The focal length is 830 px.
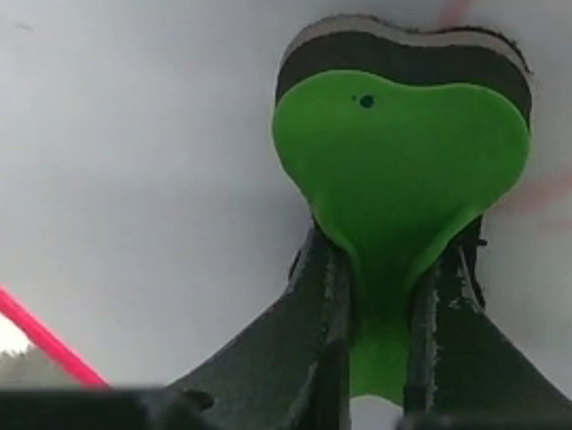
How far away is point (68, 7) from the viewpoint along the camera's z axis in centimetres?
16.0

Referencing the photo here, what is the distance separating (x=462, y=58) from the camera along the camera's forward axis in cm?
11.5

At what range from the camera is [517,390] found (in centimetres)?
8.1

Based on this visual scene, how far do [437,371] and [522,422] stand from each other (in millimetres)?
53

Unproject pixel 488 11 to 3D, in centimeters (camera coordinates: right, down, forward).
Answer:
(3.3, -3.3, 13.0)

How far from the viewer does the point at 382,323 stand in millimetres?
102

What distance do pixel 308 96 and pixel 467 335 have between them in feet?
0.131

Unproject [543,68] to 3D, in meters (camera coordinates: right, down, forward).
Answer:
(0.042, -0.024, 0.131)

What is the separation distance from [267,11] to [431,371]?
8.1cm

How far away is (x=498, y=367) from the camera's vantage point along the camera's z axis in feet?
0.288

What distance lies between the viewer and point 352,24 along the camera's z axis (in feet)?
0.400

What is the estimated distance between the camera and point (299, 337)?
0.322 ft

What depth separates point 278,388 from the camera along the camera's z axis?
83 millimetres

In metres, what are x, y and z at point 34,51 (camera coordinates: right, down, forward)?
(-0.047, -0.032, 0.168)

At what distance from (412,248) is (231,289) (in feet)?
0.205

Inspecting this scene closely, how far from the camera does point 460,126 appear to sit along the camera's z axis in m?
0.113

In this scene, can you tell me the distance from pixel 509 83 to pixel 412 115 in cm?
1.5
